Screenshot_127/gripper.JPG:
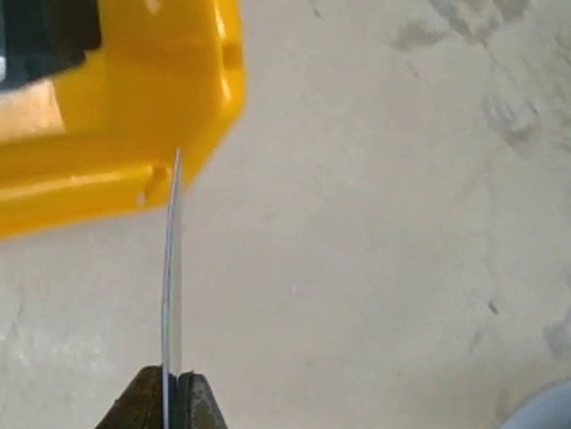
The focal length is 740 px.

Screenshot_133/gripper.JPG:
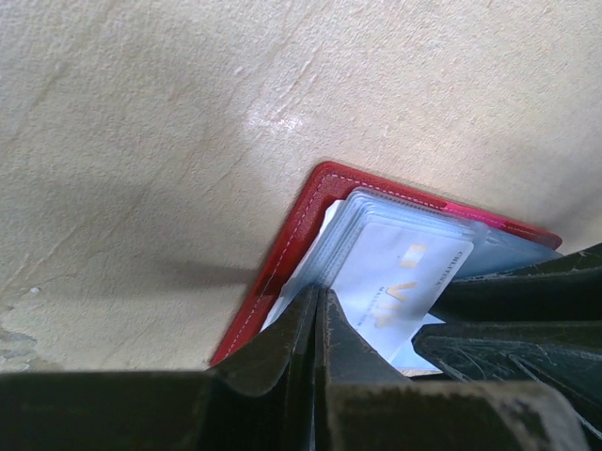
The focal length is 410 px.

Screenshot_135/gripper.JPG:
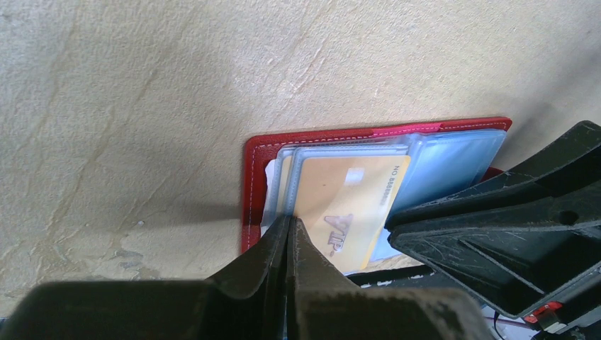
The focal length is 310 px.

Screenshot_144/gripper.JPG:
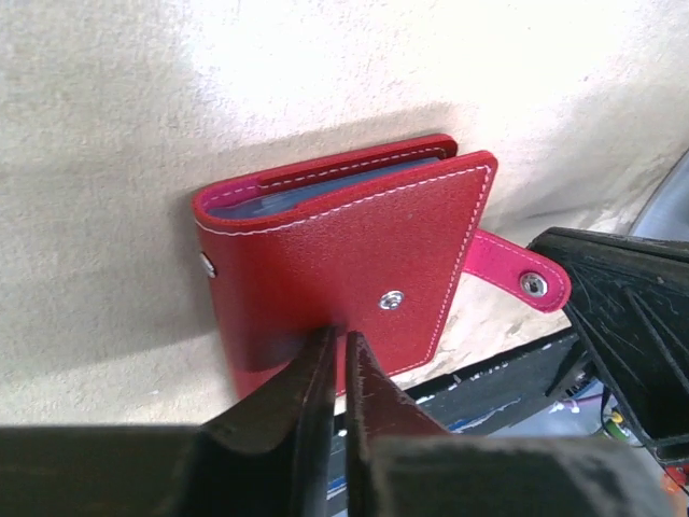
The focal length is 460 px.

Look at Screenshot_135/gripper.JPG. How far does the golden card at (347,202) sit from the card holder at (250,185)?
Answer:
around 5.2cm
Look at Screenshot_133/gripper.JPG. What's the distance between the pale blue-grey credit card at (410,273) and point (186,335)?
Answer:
around 8.8cm
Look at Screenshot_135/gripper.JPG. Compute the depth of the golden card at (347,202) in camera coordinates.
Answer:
around 15.6cm
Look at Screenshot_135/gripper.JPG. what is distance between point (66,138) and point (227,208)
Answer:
around 6.5cm
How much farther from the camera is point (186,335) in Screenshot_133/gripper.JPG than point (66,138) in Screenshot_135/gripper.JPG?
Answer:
6.1cm
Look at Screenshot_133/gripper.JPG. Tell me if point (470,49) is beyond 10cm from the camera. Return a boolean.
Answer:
true
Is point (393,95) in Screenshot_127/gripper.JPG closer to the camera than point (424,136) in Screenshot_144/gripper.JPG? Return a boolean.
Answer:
false
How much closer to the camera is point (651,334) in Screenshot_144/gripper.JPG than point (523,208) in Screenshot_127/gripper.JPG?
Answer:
29.7cm
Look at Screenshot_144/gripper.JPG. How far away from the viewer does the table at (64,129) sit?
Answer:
around 8.4cm
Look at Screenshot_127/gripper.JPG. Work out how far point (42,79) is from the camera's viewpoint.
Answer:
around 25.1cm
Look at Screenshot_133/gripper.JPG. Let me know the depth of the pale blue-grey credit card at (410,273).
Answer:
around 15.8cm
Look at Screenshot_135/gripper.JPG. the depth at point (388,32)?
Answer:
around 11.3cm
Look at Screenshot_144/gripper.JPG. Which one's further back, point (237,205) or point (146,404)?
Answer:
point (146,404)
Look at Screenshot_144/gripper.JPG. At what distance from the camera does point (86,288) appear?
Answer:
around 10.8cm
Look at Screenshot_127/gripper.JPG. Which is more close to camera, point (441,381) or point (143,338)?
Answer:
point (143,338)
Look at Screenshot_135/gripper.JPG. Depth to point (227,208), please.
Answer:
around 13.8cm
